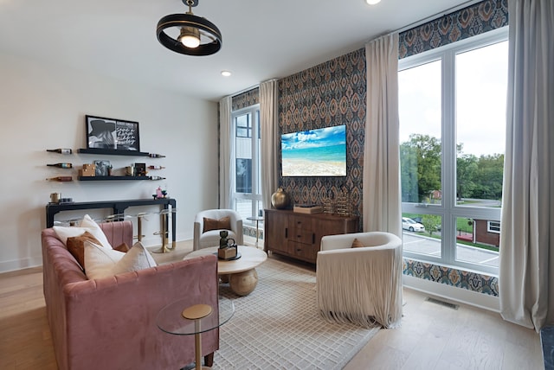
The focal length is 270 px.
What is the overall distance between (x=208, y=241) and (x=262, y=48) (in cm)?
263

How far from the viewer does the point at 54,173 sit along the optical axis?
3.98 metres

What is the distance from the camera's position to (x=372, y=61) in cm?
316

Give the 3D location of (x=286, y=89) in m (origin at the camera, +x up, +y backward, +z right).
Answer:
(1.55, -4.38, 0.16)

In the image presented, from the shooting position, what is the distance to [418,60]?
120 inches

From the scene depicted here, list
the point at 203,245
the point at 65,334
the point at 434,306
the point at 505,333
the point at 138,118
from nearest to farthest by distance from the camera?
the point at 65,334 → the point at 505,333 → the point at 434,306 → the point at 203,245 → the point at 138,118

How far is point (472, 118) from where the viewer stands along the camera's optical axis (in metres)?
2.71

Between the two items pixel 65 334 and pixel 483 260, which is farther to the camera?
pixel 483 260

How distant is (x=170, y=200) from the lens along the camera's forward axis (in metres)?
4.86

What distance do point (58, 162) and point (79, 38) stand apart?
1874 millimetres

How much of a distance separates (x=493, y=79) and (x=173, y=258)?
14.8 ft

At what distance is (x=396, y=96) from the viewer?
3.00m

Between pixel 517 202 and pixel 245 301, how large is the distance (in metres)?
2.56

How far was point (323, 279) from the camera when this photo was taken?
7.76 ft

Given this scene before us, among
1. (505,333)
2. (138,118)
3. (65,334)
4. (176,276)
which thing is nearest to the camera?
(65,334)

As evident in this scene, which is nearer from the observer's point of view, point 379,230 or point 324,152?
point 379,230

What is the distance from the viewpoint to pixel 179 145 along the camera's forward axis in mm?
5301

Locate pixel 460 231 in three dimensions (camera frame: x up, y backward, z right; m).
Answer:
(-0.48, -2.79, 1.89)

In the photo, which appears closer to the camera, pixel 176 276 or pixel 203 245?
pixel 176 276

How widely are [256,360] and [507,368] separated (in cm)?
163

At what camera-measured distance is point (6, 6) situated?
99.3 inches

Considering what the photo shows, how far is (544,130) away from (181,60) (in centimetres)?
398

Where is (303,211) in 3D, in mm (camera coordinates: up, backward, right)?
(-362, -3717, 362)
